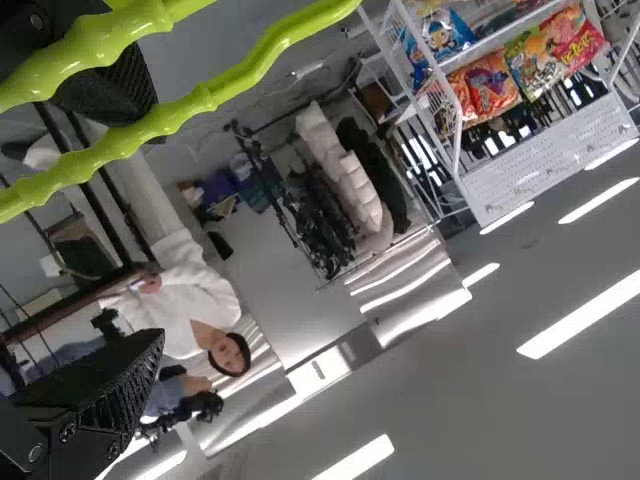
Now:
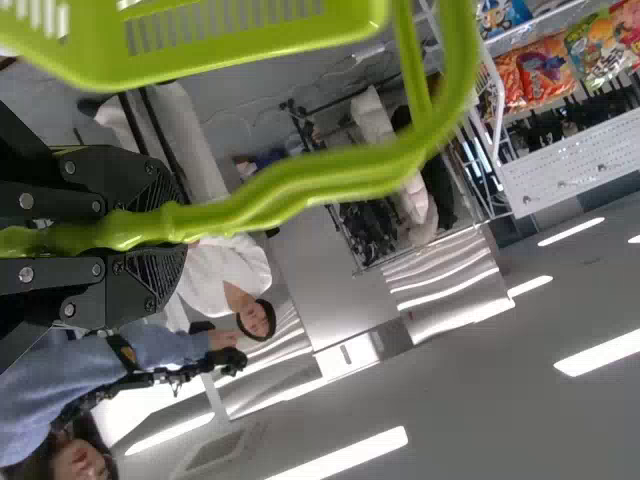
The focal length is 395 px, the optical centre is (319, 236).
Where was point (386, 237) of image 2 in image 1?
[346, 249]
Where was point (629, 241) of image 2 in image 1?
[559, 222]
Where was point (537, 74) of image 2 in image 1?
[484, 89]
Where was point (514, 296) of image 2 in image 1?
[469, 286]
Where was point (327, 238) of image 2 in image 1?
[283, 254]
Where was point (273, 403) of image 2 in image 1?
[250, 432]
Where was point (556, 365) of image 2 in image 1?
[519, 350]
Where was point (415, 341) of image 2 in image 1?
[383, 344]
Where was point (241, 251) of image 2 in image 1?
[206, 286]
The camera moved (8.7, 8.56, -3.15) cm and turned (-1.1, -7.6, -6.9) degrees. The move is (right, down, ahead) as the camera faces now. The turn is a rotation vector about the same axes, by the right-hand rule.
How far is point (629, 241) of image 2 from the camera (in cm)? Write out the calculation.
Same point in image 1: (559, 222)
Lens distortion: small
Without the rotation = (559, 222) rotated by (1.1, 7.6, 6.9) degrees = (638, 248)
Disparity in x = 638 − 629 = 9 px, too small to triangulate
Depth by eye ≈ 506.8 cm
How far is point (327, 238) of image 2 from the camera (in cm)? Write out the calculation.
Same point in image 1: (283, 254)
Lens distortion: small
Without the rotation = (283, 254) rotated by (1.1, 7.6, 6.9) degrees = (334, 245)
Disparity in x = 334 − 327 = 7 px, too small to triangulate
Depth by eye ≈ 479.2 cm
